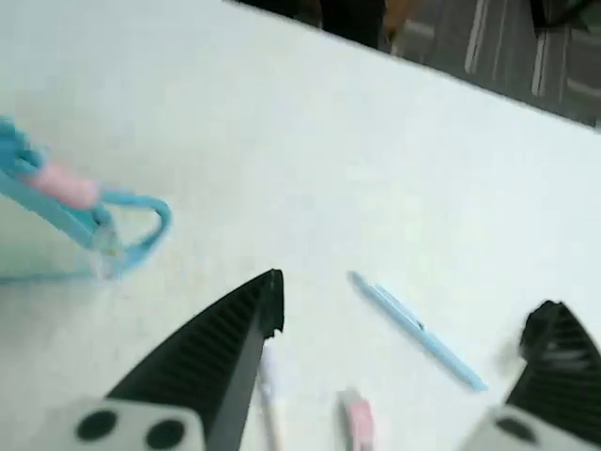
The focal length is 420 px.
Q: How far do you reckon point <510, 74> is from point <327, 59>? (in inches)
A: 43.0 in
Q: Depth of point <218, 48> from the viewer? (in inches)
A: 14.9 in
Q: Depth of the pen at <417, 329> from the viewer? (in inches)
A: 13.2 in
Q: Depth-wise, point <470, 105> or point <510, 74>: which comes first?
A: point <470, 105>
